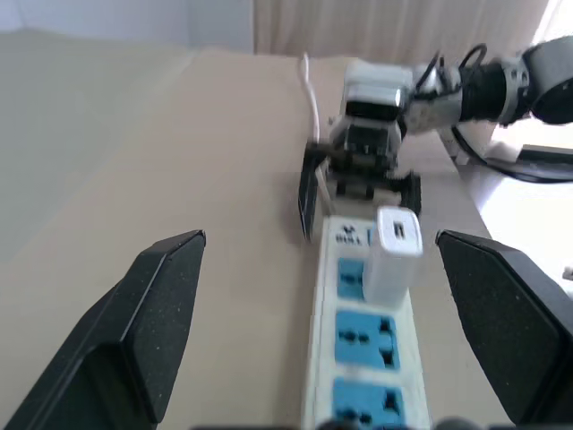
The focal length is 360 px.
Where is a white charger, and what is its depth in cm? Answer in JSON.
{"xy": [397, 248], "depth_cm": 18.5}
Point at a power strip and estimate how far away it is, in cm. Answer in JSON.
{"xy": [364, 380], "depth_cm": 17.4}
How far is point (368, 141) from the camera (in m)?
0.298
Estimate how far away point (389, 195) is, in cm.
34.7
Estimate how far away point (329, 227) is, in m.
0.267
